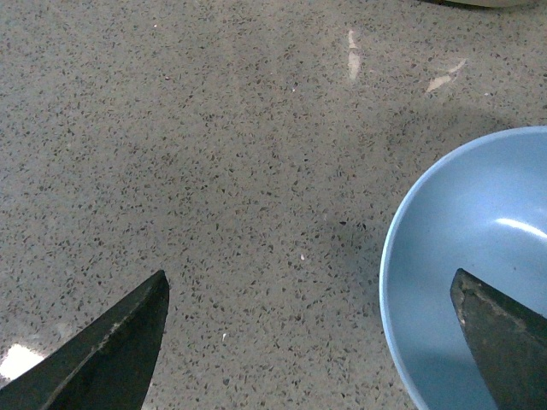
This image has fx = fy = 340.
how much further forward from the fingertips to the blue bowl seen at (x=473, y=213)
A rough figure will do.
0.07 m in the pointing direction.

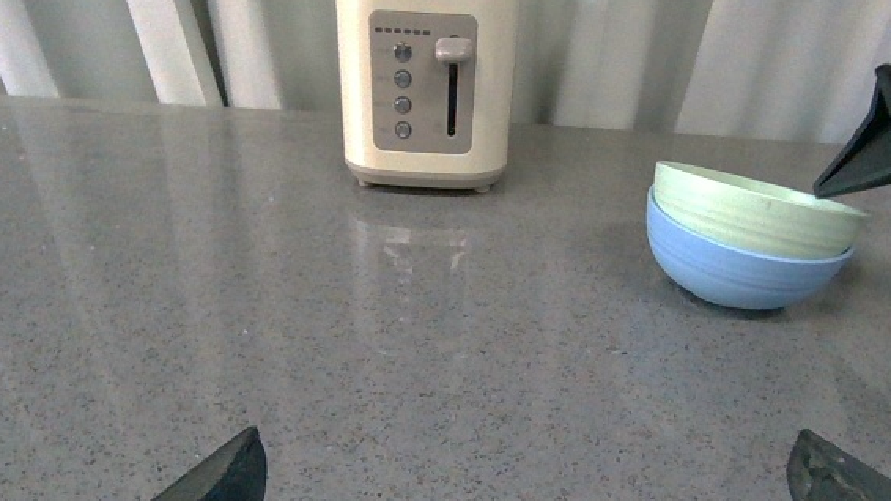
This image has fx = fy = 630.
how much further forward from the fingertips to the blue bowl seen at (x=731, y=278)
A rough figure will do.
0.26 m in the pointing direction.

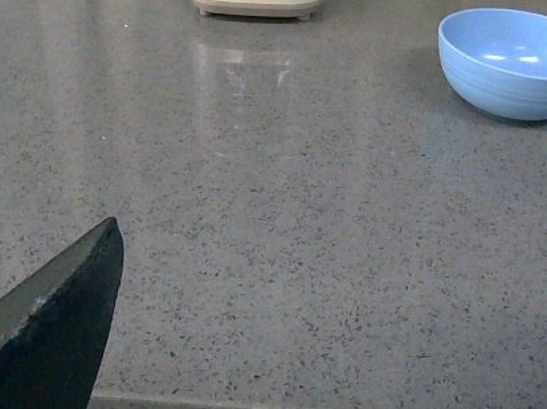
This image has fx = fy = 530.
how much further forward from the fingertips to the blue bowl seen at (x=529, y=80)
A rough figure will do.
0.25 m in the pointing direction.

